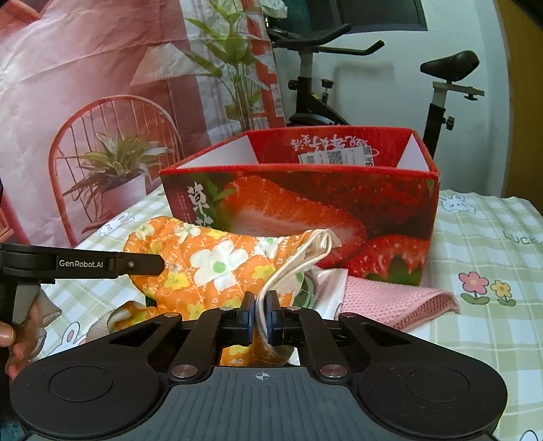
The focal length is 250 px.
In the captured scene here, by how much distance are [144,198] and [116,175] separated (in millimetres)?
115

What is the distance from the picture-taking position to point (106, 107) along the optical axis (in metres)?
0.524

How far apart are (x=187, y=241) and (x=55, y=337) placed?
0.258m

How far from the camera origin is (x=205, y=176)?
26.4 centimetres

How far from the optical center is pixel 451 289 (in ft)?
0.683

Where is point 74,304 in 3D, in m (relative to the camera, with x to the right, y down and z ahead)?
(-0.283, 0.103, 0.300)

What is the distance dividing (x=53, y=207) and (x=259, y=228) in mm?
587

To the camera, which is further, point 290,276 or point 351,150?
point 351,150

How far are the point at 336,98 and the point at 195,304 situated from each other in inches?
53.12

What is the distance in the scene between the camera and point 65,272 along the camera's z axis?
0.119 meters

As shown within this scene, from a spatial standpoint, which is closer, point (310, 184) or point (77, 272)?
point (77, 272)

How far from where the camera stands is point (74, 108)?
1.505 ft

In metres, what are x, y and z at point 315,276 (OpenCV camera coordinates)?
(0.052, 0.037, 0.232)

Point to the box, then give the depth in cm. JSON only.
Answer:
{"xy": [305, 210], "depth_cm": 22.8}

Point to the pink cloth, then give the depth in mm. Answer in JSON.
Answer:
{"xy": [393, 301], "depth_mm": 189}

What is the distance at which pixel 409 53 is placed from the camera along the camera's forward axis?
2.561 feet

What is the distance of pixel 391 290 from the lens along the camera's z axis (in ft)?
0.660

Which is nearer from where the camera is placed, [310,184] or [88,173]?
[310,184]

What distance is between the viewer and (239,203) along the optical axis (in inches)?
10.22
